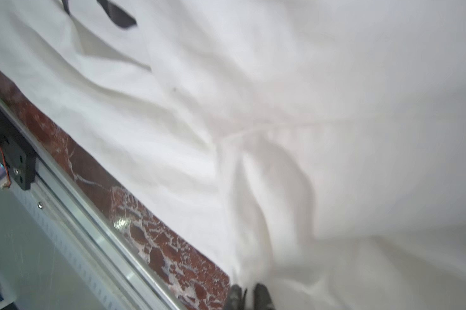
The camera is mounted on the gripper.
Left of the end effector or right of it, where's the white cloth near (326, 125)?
Looks like right.

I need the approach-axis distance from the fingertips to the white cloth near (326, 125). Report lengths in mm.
44 mm forward.

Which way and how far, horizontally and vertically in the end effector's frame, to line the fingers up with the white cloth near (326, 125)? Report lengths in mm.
Go 42 mm right and 59 mm up.

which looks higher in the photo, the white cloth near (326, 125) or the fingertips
In the photo, the white cloth near (326, 125) appears higher than the fingertips.

